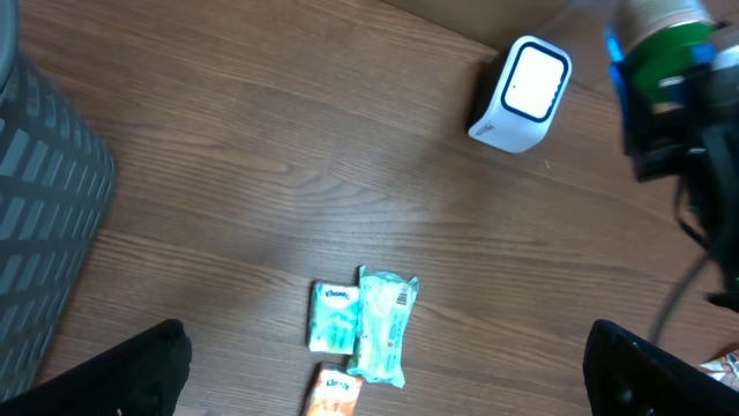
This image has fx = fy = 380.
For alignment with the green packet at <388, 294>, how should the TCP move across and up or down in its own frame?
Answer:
Go 2.1 centimeters to the right and 21.3 centimeters down.
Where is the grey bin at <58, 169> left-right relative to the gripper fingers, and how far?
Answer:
Roughly 22.1 centimeters to the left.
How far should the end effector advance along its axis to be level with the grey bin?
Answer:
About 17.7 centimeters along the axis.
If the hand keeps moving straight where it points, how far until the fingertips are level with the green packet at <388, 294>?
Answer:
I'd say 28.3 centimeters.
